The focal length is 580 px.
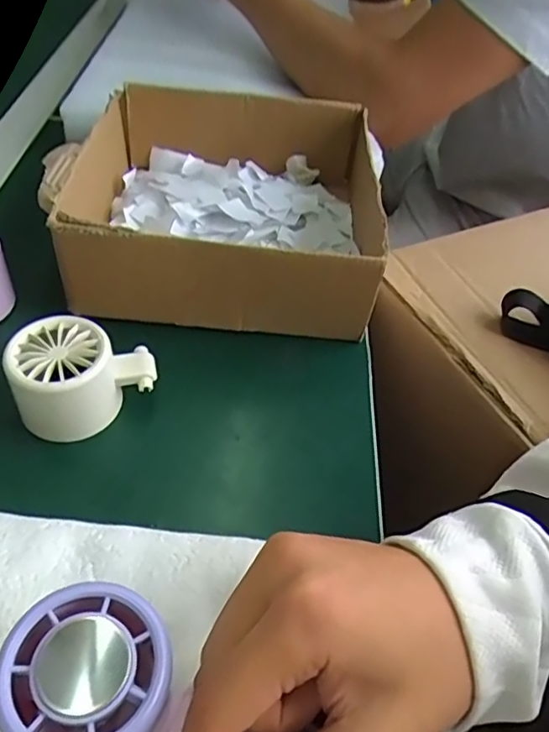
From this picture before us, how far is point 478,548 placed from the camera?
0.748 ft

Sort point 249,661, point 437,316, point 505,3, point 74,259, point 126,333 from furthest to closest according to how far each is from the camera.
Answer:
point 505,3 > point 437,316 > point 126,333 > point 74,259 > point 249,661

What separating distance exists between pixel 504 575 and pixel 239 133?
0.39 metres

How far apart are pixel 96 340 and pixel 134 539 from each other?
108mm

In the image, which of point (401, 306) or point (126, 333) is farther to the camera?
point (401, 306)

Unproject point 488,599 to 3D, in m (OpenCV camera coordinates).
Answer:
(0.078, 0.085, 0.211)

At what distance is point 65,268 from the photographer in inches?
13.74

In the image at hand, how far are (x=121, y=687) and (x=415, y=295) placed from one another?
33.1cm

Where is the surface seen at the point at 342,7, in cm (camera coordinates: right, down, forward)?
(8.4, -44.8, 72.1)

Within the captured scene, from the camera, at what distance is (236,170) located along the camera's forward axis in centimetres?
46.0

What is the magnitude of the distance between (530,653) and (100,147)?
406mm

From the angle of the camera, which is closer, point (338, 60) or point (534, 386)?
point (534, 386)

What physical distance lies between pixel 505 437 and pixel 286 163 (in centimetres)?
28.0

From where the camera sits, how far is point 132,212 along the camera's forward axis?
429 mm

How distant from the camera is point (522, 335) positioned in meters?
0.42

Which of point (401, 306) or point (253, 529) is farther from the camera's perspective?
point (401, 306)

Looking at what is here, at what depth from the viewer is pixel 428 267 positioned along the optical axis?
45.5 centimetres

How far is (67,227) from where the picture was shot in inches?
12.85

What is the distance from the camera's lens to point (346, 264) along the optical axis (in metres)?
0.34

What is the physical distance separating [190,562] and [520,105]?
0.56 m

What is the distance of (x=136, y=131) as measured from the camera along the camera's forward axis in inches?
18.63

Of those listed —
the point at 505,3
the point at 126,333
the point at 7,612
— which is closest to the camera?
the point at 7,612

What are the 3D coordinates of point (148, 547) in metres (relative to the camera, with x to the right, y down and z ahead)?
(-0.060, 0.087, 0.275)
